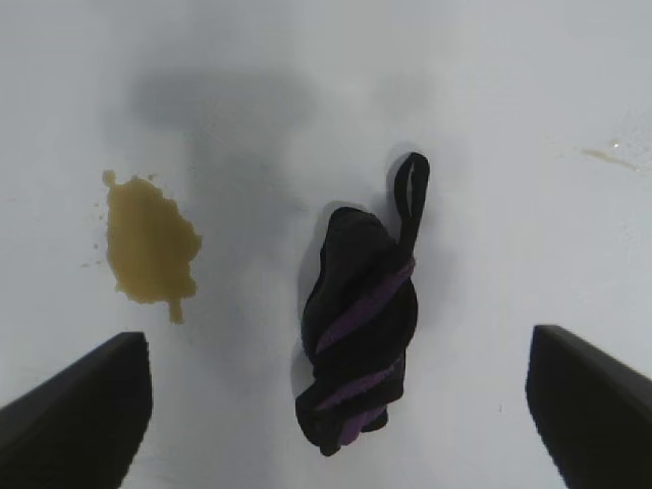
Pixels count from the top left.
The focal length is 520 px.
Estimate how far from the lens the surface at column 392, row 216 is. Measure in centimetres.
25.0 cm.
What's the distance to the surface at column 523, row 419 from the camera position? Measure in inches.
9.2 in.
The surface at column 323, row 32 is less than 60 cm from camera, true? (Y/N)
Y.
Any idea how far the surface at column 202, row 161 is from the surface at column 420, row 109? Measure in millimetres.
119 mm.
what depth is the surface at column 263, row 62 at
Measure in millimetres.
271 mm.
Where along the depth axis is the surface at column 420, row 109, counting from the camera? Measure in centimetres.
24.6 cm.
